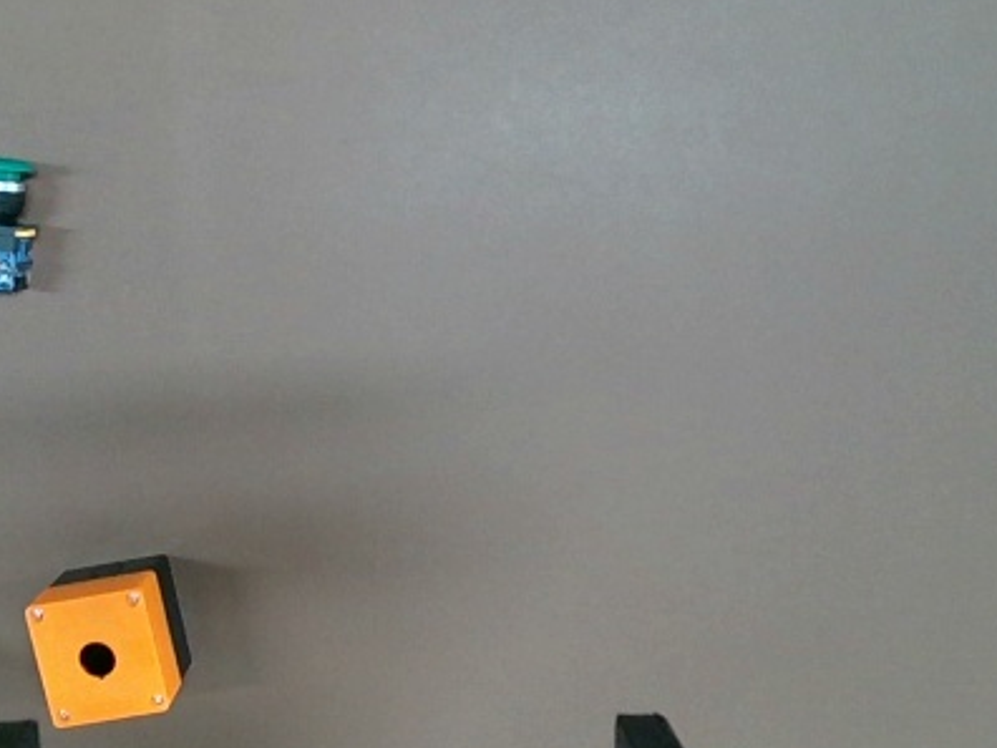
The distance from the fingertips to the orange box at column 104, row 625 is 17.5 inches.
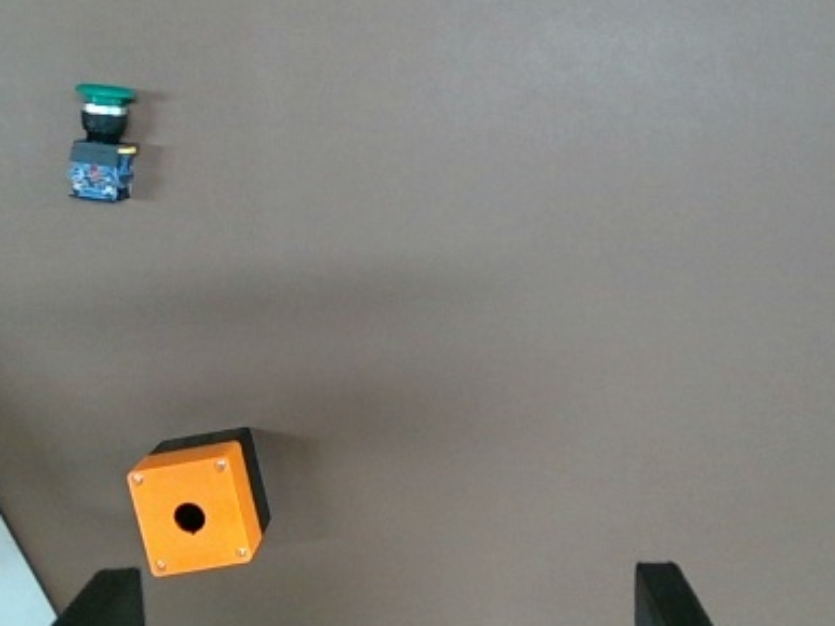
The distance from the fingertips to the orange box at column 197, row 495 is 17.5 inches.
